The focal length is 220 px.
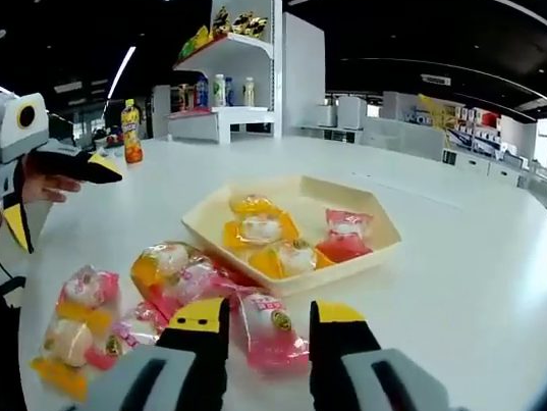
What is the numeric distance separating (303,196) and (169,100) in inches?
283.36

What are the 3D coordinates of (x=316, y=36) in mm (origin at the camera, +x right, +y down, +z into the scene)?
(738, -2807, 2700)

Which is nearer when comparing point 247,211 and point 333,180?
point 247,211

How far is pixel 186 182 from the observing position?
0.409m

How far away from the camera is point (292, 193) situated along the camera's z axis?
311mm

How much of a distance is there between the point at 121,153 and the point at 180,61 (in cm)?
74.5

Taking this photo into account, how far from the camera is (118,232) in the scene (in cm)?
22.0

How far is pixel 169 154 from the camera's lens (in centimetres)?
73.0

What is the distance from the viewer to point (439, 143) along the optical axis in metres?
0.753

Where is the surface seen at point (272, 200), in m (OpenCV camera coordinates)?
(-0.001, -0.007, 0.300)

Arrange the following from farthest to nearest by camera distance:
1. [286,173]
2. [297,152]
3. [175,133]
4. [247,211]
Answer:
[175,133]
[297,152]
[286,173]
[247,211]

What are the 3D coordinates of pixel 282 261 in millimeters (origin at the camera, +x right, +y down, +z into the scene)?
(6, 39, 145)

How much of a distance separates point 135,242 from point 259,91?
1.090m

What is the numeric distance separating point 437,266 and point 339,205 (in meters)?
0.149

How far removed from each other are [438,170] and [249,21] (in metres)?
1.097

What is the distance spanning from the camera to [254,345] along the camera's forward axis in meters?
0.097

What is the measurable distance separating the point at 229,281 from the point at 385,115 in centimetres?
712.5

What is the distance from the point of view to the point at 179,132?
116.3cm

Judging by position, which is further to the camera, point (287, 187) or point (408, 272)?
point (287, 187)

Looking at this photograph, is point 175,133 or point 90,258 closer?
point 90,258

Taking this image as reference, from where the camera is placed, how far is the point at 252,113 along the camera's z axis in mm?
976

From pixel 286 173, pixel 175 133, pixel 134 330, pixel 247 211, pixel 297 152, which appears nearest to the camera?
pixel 134 330

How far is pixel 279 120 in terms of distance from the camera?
1120mm
